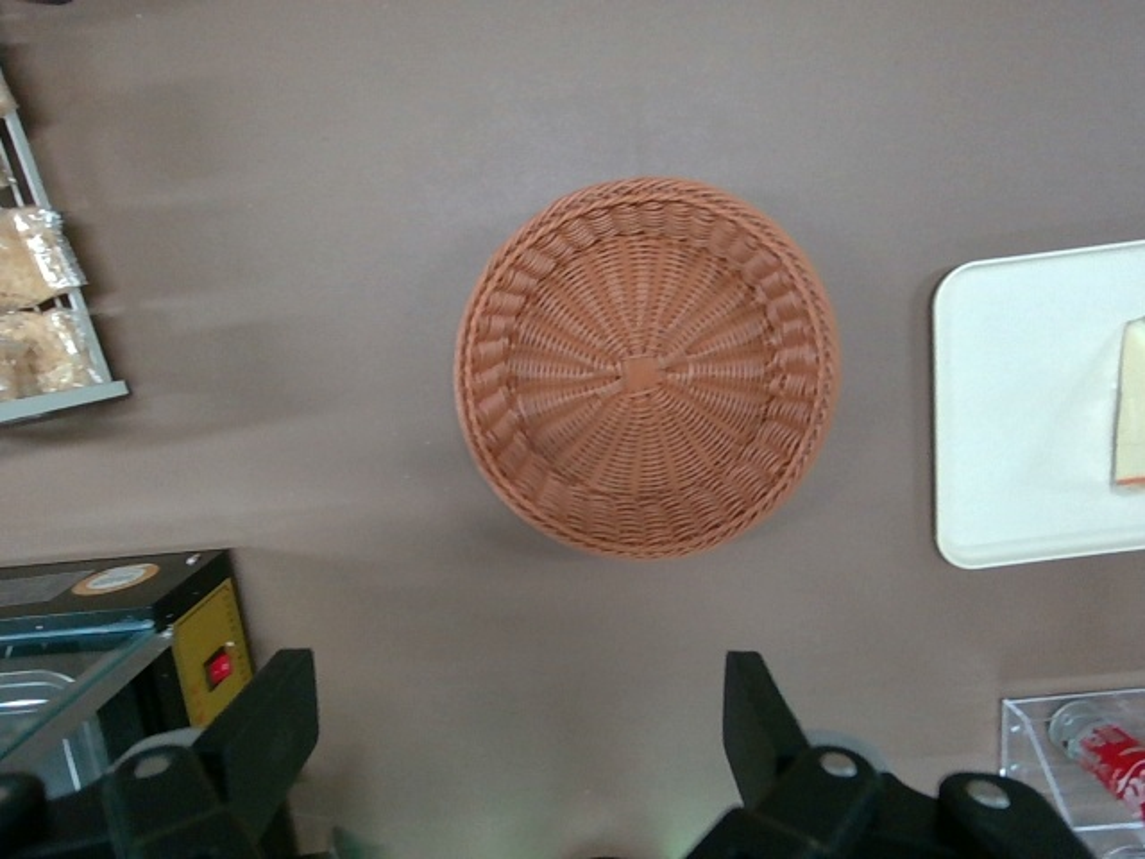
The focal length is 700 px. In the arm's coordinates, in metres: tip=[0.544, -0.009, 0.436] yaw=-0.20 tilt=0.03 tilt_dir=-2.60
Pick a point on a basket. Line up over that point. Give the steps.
Basket: pixel (650, 349)
Where the gripper would land: (571, 406)
Offset right in the image: about 0.065 m
Offset up in the image: about 0.047 m
Image right, in the arm's axes = (cos(yaw), sin(yaw)) = (cos(-0.20), sin(-0.20)) = (0.980, -0.199)
Image up, in the arm's axes = (-sin(yaw), cos(yaw)) = (0.199, 0.980)
Move = offset right * image right + offset up * image up = 0.065 * (0.980, -0.199) + 0.047 * (0.199, 0.980) = (0.073, 0.033) m
Goal = tip + move = (0.544, -0.009) + (0.073, 0.033) = (0.617, 0.024) m
Length of the move = sqrt(0.073^2 + 0.033^2) = 0.080 m
Lined up to begin with (within 0.02 m)? 0.080 >= 0.02, so no
